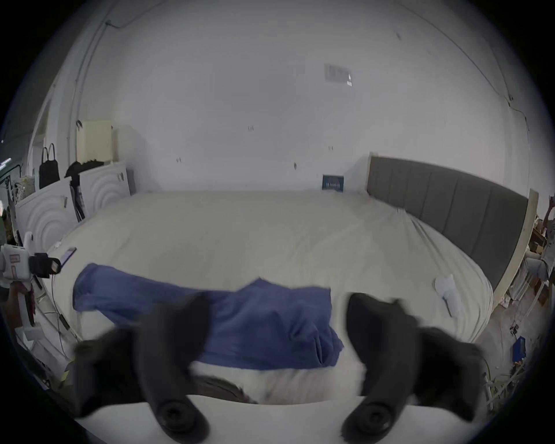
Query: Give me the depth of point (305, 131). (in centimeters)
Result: About 110.2 cm.
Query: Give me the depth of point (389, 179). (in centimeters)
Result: About 84.5 cm.
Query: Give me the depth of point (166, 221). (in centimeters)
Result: About 62.0 cm.
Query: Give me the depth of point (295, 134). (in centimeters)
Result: About 111.3 cm.
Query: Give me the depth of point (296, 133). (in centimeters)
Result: About 111.1 cm.
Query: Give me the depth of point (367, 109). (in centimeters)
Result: About 98.6 cm.
